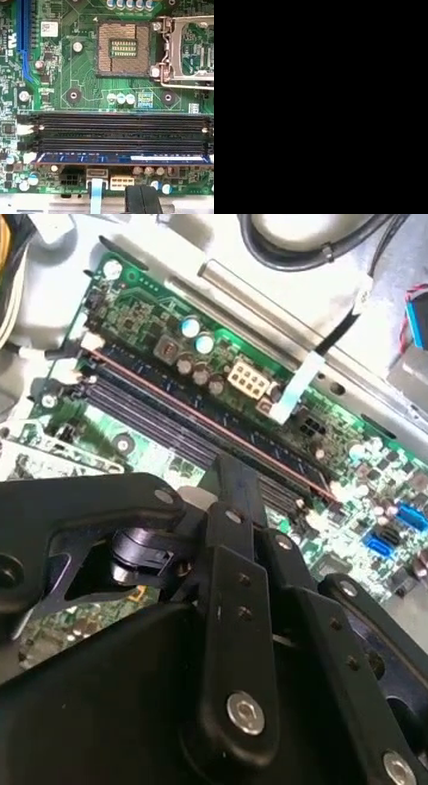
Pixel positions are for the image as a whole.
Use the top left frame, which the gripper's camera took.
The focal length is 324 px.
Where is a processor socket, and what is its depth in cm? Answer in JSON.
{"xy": [121, 47], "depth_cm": 25.2}
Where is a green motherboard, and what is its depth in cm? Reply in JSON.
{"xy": [77, 84], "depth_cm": 25.5}
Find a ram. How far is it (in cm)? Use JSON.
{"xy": [125, 155], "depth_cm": 24.9}
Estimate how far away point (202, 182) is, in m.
0.266
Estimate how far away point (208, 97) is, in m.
0.250
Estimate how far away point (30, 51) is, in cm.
25.0
